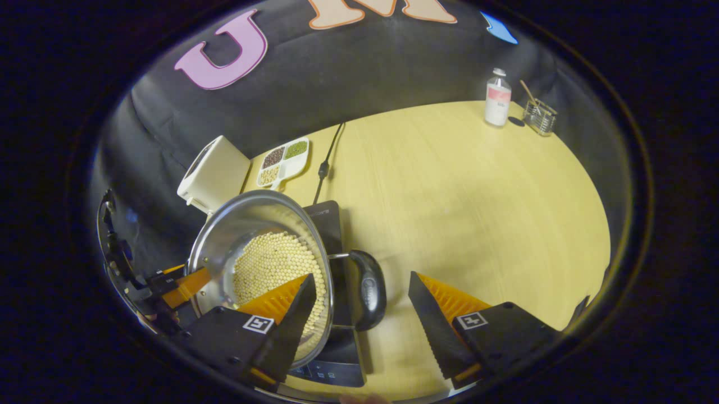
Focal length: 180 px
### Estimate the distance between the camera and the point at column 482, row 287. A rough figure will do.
approx. 19 cm

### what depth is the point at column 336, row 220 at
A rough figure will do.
approx. 24 cm

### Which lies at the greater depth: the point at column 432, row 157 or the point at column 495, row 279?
the point at column 432, row 157

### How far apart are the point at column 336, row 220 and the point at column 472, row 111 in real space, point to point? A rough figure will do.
approx. 51 cm

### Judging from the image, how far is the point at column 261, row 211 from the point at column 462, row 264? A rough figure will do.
approx. 30 cm

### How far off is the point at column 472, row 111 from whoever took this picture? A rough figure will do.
approx. 38 cm

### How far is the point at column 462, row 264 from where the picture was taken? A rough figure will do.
approx. 22 cm

